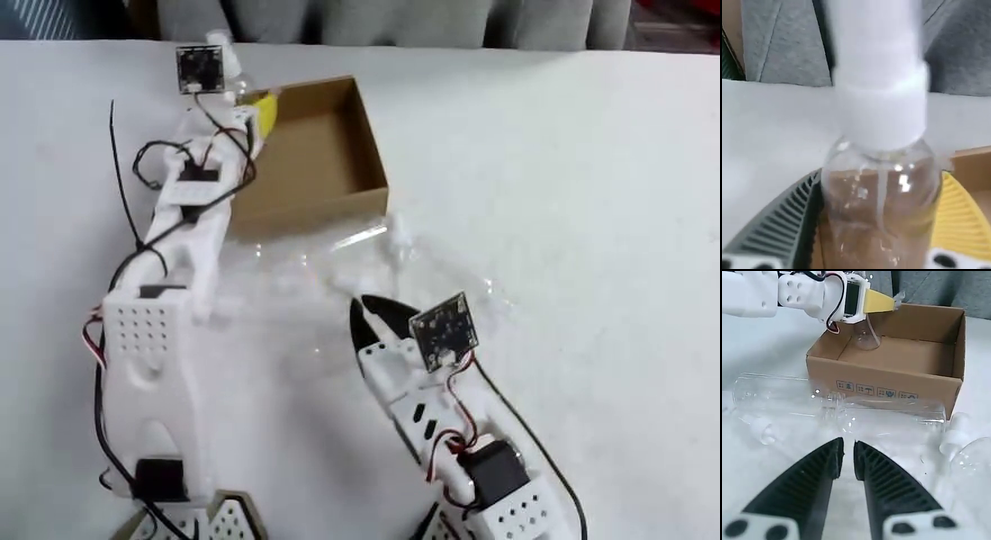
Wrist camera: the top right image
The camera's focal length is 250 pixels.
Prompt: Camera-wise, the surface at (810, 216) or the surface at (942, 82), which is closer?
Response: surface at (810, 216)

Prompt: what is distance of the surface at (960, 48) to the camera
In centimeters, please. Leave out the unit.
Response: 26.9

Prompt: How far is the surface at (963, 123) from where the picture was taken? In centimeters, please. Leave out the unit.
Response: 25.5

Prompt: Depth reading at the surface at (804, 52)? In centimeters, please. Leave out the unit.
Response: 25.4

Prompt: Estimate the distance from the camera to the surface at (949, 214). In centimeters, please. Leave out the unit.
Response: 10.0

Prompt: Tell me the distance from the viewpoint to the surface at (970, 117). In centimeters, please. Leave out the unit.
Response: 26.1

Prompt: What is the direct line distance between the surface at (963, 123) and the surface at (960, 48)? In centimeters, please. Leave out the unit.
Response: 8.0

